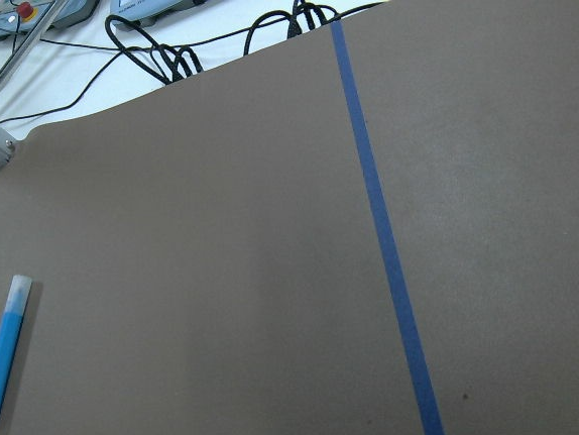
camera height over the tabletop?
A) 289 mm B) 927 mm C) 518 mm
A
